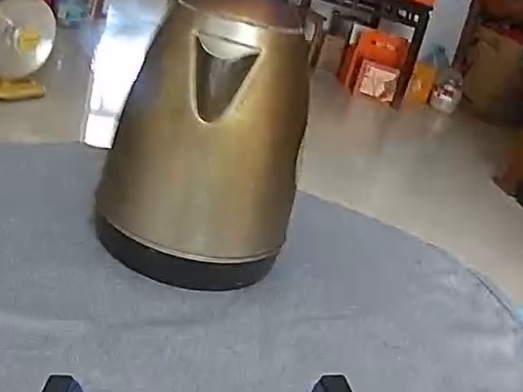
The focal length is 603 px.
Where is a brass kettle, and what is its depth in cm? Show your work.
Pixel: (208, 134)
Edge pixels: (124, 103), (301, 154)
Span in pixels = √((301 − 124)² + (154 − 103)²) = 184 px
True span ≈ 13.7 cm
Distance = focal length × true span / span in pixels = 603 × 13.7 / 184 = 44.9 cm
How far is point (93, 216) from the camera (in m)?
0.496
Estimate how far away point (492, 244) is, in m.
2.144
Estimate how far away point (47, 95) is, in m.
2.306
